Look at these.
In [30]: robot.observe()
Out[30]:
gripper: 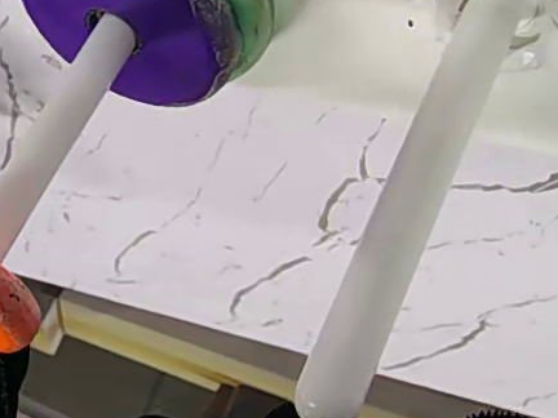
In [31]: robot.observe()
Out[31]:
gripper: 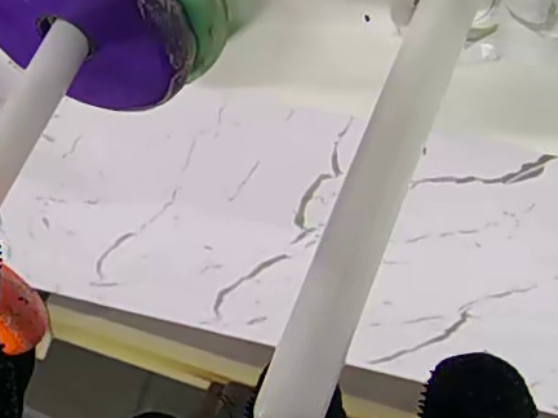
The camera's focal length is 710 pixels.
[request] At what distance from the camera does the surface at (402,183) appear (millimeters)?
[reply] 126
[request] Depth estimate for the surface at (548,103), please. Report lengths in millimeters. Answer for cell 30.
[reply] 168
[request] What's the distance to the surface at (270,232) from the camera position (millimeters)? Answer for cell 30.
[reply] 348
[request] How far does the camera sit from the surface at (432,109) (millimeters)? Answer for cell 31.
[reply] 133
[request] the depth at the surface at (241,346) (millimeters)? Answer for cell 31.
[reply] 675
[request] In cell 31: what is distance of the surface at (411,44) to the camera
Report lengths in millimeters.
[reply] 138
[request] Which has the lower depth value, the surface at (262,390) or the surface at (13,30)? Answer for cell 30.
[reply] surface at (13,30)
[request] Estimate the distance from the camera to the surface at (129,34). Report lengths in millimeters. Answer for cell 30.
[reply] 157
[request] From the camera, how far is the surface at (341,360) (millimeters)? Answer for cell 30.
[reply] 109
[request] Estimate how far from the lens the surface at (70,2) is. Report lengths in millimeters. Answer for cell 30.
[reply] 156
